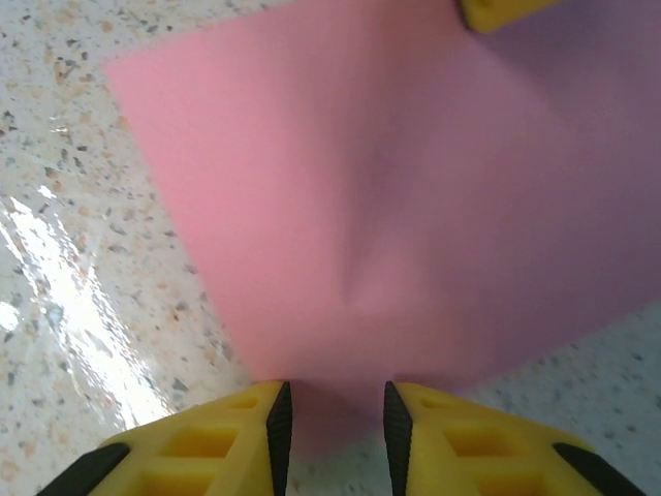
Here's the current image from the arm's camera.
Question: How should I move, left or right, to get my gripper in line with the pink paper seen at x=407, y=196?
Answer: Right, I think.

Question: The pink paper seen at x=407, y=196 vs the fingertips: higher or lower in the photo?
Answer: The pink paper seen at x=407, y=196 is higher in the photo.

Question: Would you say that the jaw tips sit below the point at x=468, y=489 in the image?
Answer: No.

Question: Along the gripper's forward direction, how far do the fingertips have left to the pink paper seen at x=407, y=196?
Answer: Roughly 0.037 m ahead of the tips.

